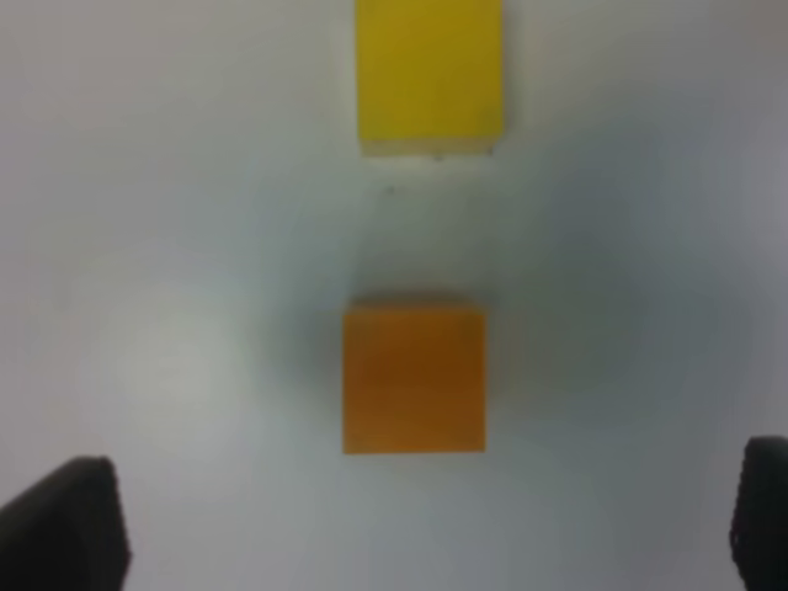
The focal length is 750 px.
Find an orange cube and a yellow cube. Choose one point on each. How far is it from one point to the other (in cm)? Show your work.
Orange cube: at (414, 357), depth ~ 19.9 cm
Yellow cube: at (427, 54), depth ~ 19.6 cm
Gap across the image ~ 7.9 cm
Depth gap = 19.9 - 19.6 = 0.3 cm
Distance = sqrt(gap across the image**2 + depth gap**2) = sqrt(7.9**2 + 0.3**2) = 7.9 cm
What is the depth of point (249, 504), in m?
0.234
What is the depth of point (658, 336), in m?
0.239
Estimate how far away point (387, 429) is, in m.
0.198
